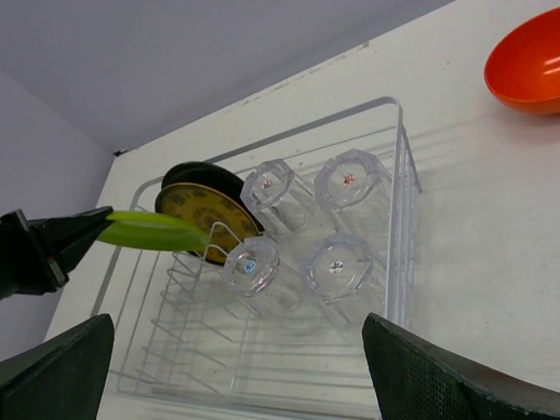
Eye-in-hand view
- To reach the rack at (192, 347), which vertical direction in the picture must the bowl at (531, 65) travel?
= down
- To sit in the horizontal centre of the image, should the bowl at (531, 65) move right or left?
= left
- Taking the bowl at (531, 65) as the fixed target, in which direction, right or left, must the rack at (192, 347) travel within the frame?
= right
